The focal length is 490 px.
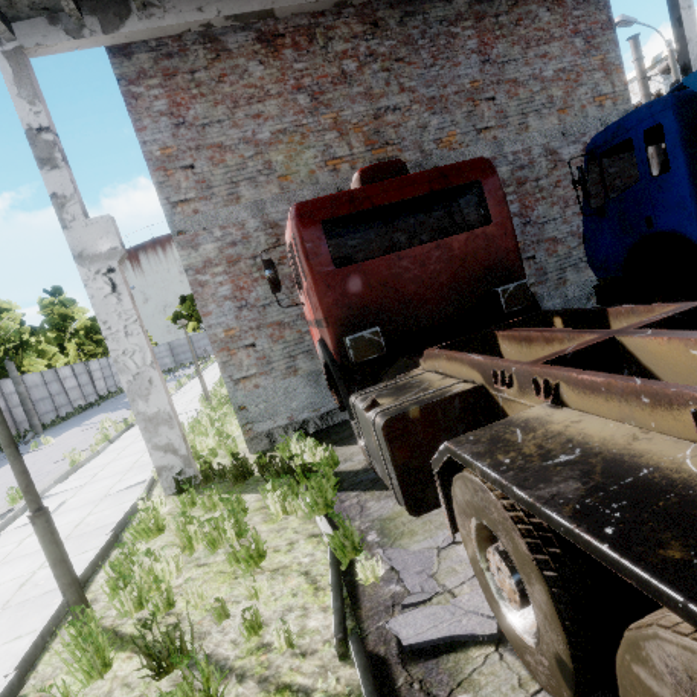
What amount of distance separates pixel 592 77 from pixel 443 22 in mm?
3670

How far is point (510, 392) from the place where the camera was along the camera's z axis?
332 centimetres

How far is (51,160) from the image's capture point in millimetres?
8401

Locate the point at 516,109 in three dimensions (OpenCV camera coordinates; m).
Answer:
(3.70, -5.22, 10.47)

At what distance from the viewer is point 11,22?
8.25m

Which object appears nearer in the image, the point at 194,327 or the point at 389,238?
the point at 389,238

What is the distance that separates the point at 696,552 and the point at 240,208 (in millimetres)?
9467

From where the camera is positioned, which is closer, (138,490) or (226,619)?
(226,619)

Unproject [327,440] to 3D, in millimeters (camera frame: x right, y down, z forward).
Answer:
(-355, 1713, 9122)

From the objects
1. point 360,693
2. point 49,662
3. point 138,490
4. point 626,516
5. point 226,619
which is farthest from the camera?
point 138,490

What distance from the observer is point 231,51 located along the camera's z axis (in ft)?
31.1

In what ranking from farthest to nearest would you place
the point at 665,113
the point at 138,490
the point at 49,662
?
the point at 138,490 > the point at 665,113 > the point at 49,662

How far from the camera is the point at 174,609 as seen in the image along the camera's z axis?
4.89 metres

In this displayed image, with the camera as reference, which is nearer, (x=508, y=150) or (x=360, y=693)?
(x=360, y=693)

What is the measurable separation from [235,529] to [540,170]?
958cm

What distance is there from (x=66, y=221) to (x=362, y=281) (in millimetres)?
5449

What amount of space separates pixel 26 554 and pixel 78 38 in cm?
832

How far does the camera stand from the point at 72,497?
11.1m

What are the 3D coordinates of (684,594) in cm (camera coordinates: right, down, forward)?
(85, 62, 115)

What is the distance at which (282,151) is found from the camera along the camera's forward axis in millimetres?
9715

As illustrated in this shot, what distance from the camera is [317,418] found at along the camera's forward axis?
33.1 ft

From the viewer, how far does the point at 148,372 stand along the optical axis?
8785 millimetres

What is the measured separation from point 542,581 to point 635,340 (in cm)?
160
